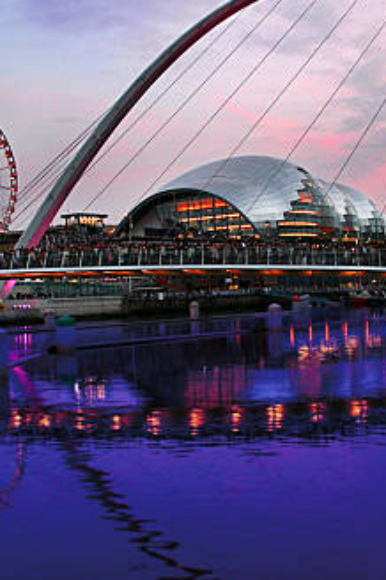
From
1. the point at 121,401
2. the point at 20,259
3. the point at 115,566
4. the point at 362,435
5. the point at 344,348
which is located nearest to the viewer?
the point at 115,566

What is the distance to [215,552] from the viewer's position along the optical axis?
8573mm

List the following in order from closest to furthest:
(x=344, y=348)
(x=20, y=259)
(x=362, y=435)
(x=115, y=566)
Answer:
(x=115, y=566) → (x=362, y=435) → (x=344, y=348) → (x=20, y=259)

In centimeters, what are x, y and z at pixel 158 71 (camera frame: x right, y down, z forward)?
(-284, -1792, 7237)

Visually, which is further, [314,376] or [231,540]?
[314,376]

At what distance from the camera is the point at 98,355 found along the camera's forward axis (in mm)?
39857

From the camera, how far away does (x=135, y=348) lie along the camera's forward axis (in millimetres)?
44244

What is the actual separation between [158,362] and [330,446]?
2043 cm

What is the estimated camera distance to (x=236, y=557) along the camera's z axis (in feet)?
27.4

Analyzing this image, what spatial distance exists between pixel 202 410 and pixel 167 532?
434 inches

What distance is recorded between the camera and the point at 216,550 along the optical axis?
8.64 metres

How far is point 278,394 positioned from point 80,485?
1207 centimetres

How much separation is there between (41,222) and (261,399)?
54769mm

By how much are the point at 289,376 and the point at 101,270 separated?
33936 mm

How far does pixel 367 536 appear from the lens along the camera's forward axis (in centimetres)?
902

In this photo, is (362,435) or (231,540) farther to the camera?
(362,435)

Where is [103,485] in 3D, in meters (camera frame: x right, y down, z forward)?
(-1.22, 2.67, 12.01)

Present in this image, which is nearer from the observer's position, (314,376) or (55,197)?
(314,376)

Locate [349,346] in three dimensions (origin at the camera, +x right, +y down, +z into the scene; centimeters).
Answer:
(789, 286, 4403)

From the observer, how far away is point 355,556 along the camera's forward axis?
830 cm

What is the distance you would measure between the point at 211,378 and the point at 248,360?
24.7 feet

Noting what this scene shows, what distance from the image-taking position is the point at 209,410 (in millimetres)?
20367

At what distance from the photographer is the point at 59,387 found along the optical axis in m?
26.3
